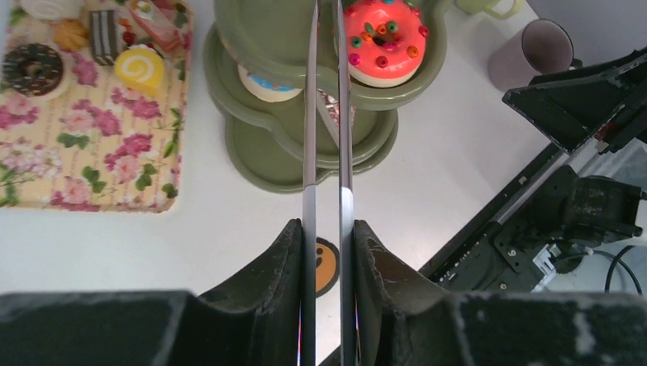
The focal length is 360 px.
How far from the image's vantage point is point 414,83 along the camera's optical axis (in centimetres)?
26.9

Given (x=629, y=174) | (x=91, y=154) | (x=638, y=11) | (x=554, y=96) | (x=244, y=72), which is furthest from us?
(x=629, y=174)

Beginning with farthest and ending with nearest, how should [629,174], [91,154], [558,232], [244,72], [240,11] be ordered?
[629,174] > [558,232] > [91,154] > [244,72] > [240,11]

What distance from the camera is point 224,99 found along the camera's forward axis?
0.359 meters

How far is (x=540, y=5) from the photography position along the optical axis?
0.657m

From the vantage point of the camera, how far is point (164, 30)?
0.460 m

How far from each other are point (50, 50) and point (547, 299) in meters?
0.568

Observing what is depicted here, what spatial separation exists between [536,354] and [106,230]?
20.30 inches

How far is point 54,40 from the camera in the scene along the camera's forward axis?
0.463m

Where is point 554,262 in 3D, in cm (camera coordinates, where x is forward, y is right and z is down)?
(55.8, 37.4, 12.8)

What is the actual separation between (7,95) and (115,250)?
0.231m

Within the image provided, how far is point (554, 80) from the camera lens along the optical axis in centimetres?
30.3

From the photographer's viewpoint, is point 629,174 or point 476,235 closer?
point 476,235

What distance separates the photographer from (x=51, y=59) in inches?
17.28

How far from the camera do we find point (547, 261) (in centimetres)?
55.6

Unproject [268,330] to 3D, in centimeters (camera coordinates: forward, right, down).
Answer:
(6.4, -1.0, 2.7)

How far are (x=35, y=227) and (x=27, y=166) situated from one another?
0.250ft

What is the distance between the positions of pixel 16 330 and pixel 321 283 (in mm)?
476

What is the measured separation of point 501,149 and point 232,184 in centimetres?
42.7

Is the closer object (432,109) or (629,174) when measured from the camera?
(432,109)

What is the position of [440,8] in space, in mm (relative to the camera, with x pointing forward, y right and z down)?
(283, 94, -141)

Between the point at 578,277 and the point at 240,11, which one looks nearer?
the point at 240,11

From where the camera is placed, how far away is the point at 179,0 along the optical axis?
19.28 inches
